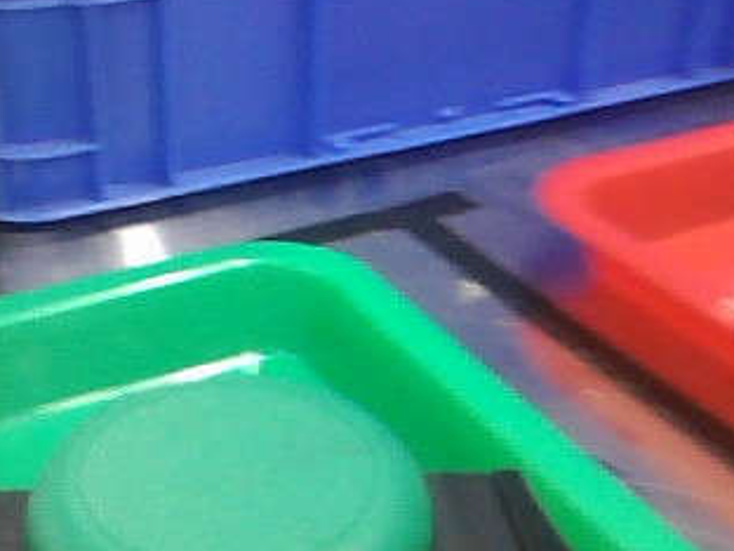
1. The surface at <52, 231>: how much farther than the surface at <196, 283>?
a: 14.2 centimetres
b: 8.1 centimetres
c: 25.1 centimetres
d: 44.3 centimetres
b
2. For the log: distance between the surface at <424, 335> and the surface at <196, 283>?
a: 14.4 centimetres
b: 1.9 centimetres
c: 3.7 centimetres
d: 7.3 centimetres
d
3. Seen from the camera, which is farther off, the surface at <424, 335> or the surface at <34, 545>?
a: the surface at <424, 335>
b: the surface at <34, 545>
a
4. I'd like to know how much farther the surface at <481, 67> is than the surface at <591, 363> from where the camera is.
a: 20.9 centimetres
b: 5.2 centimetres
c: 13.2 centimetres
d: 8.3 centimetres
c
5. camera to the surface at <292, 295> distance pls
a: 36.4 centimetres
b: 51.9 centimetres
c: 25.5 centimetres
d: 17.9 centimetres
a
